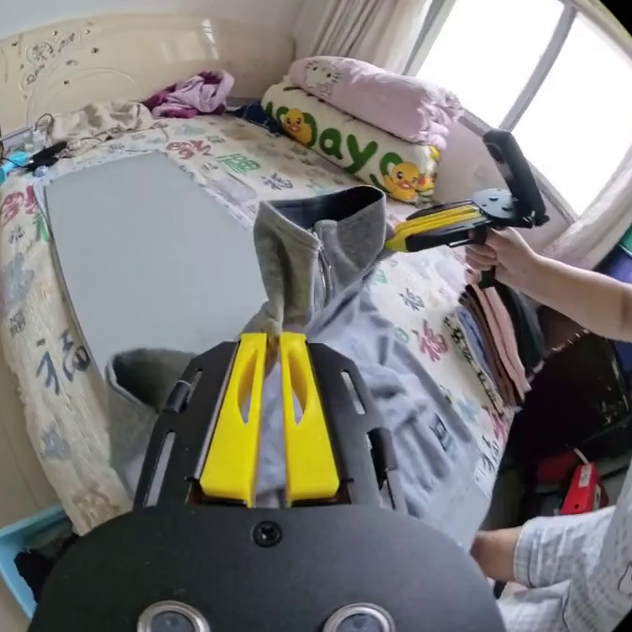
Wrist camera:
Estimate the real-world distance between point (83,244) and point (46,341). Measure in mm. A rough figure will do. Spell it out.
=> Two hundred forty-one millimetres
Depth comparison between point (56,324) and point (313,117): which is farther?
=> Point (313,117)
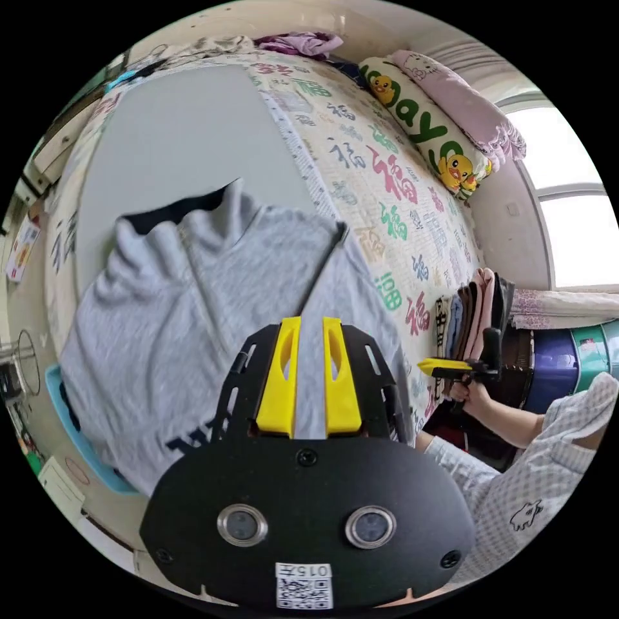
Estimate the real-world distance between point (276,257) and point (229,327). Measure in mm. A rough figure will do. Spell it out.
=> One hundred twenty-four millimetres
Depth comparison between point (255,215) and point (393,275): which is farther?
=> Point (393,275)
